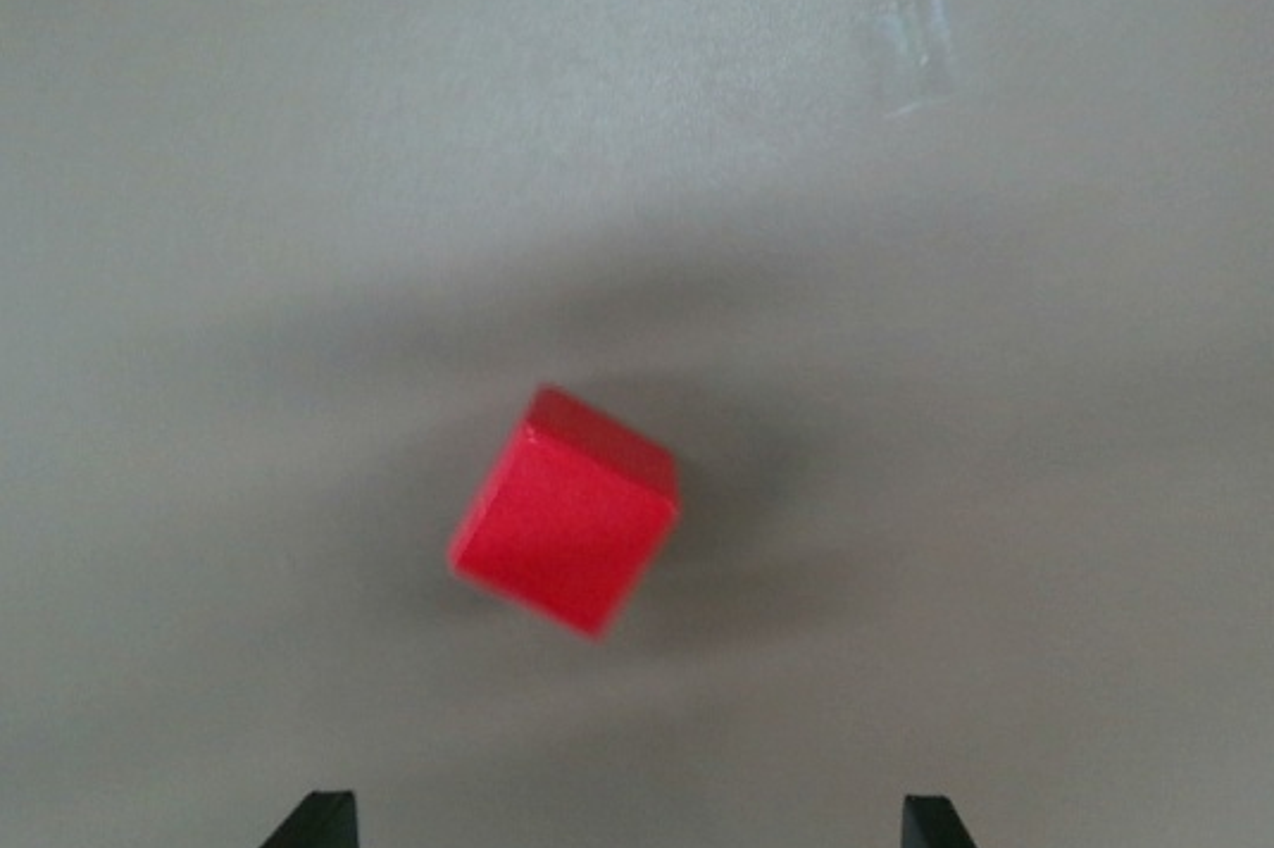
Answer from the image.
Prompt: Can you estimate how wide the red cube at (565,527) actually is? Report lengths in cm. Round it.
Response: 5 cm

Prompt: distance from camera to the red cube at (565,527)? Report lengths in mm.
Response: 252 mm

